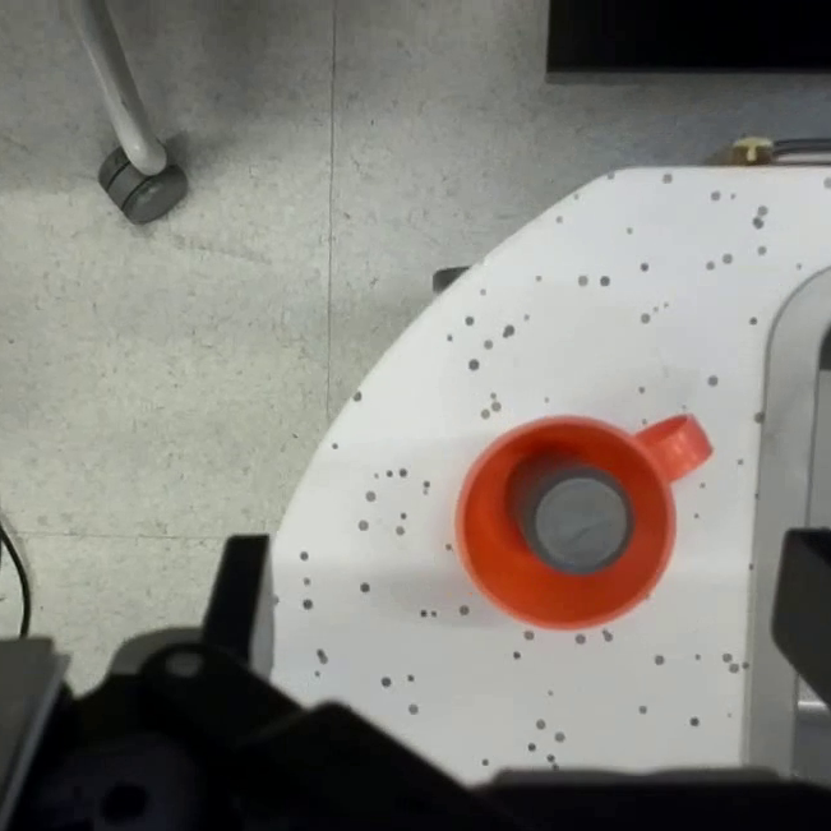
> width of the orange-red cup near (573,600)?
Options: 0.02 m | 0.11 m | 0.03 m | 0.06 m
0.06 m
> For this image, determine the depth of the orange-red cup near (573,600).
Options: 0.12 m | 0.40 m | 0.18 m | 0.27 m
0.27 m
